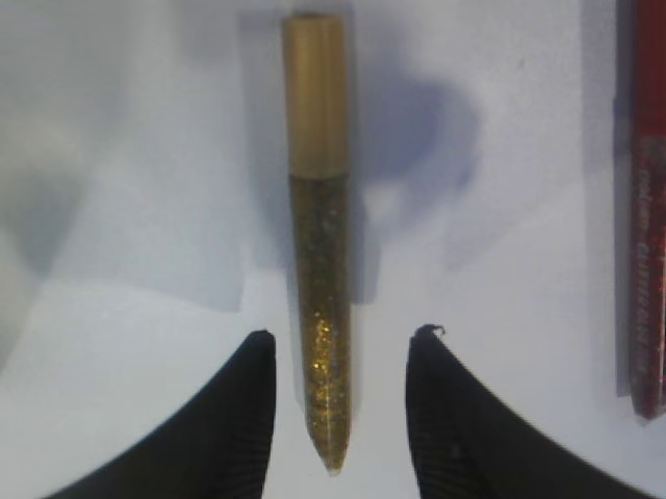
The distance between the lens and the point at (160, 110) is 11.6 centimeters.
The distance from the camera to the point at (270, 121) is 11.9 centimeters.
As far as I can tell, the point at (177, 198) is 12.6 centimeters from the camera.
In camera coordinates, the point at (645, 57) has a depth of 11.2 centimeters.
The range from the camera to the point at (69, 270) is 13.4 centimeters.
A straight line from the point at (338, 392) to the point at (270, 121) would be 7.6 centimeters long.
